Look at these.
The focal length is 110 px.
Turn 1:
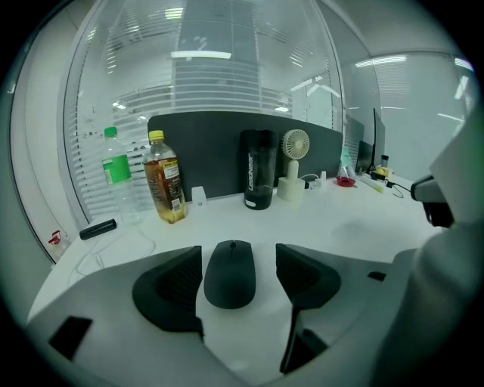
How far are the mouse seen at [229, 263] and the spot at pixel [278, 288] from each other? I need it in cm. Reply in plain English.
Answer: Between the mouse seen at [229, 263] and the spot at pixel [278, 288], the distance is 7.3 cm.
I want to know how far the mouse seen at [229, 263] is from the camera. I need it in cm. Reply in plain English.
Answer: The depth of the mouse seen at [229, 263] is 12.8 cm.
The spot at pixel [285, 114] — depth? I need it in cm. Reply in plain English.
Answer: The depth of the spot at pixel [285, 114] is 37.7 cm.
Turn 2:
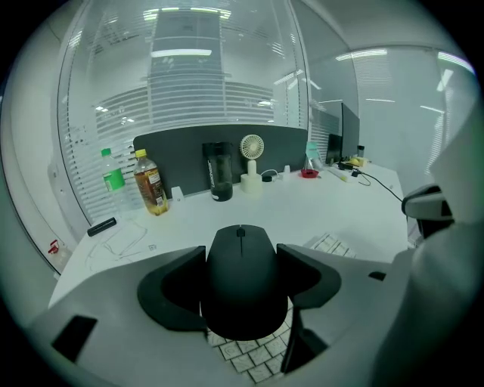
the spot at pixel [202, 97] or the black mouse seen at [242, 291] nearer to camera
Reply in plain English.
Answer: Of the spot at pixel [202, 97] and the black mouse seen at [242, 291], the camera is closer to the black mouse seen at [242, 291].
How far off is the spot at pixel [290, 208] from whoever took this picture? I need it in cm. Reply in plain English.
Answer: From the viewpoint of this photo, the spot at pixel [290, 208] is 32.7 cm away.
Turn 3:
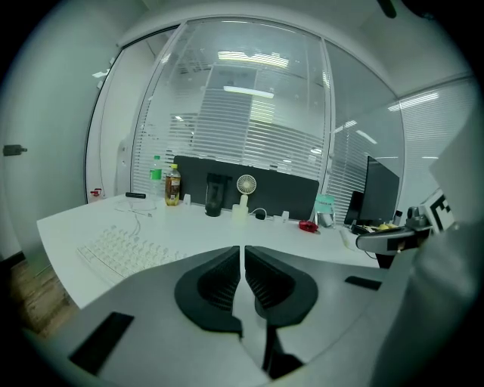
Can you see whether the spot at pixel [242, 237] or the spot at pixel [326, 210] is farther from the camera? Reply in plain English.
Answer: Checking the spot at pixel [242, 237] against the spot at pixel [326, 210], the farther from the camera turns out to be the spot at pixel [326, 210].
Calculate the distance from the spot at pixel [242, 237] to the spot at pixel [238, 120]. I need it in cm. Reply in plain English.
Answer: The spot at pixel [238, 120] lies at a distance from the spot at pixel [242, 237] of about 59.9 cm.
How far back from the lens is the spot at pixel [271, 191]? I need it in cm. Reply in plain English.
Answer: The distance from the camera to the spot at pixel [271, 191] comes out to 56.5 cm.
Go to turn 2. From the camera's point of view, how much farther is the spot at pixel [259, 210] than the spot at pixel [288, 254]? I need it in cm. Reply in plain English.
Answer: From the viewpoint, the spot at pixel [259, 210] is farther than the spot at pixel [288, 254] by approximately 25.1 cm.
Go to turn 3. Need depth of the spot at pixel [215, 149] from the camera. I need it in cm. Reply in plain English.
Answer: The spot at pixel [215, 149] has a depth from the camera of 60.2 cm.
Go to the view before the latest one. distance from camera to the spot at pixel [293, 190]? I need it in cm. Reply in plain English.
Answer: The spot at pixel [293, 190] has a depth from the camera of 43.7 cm.
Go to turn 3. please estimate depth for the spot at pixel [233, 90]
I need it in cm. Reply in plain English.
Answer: Seen from the camera, the spot at pixel [233, 90] lies at a depth of 55.3 cm.
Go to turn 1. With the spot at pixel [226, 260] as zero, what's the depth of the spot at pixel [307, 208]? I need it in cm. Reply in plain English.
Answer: Seen from the camera, the spot at pixel [307, 208] lies further off than the spot at pixel [226, 260] by about 15.2 cm.
